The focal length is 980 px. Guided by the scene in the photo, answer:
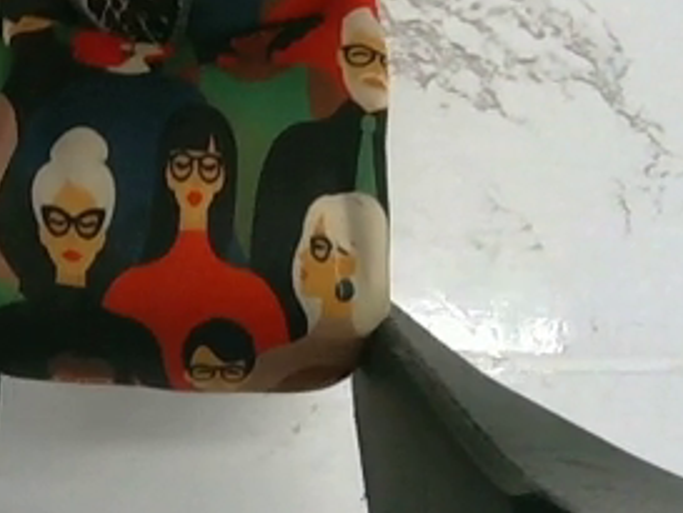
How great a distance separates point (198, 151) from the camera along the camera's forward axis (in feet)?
0.406

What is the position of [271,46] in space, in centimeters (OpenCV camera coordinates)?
(-0.9, -2.7, 12.7)

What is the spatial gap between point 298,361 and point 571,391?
0.085m

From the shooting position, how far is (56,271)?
12.3cm

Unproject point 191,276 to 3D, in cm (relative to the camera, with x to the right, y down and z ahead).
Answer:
(-1.9, 0.3, 12.5)

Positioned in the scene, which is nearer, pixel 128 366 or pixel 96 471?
pixel 128 366

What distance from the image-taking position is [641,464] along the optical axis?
9.4 cm

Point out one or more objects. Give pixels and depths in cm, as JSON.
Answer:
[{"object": "small roll", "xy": [176, 236], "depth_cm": 12.4}]

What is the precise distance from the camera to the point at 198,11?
128 millimetres

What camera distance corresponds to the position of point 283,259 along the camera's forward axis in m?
0.125

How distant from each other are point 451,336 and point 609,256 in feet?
0.110

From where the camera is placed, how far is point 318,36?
12.7 cm

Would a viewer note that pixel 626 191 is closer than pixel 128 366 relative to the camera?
No

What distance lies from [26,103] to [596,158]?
0.109 metres

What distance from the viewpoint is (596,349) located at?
0.649 feet

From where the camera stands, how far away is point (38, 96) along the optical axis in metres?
0.123

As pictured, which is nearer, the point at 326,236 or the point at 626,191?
the point at 326,236
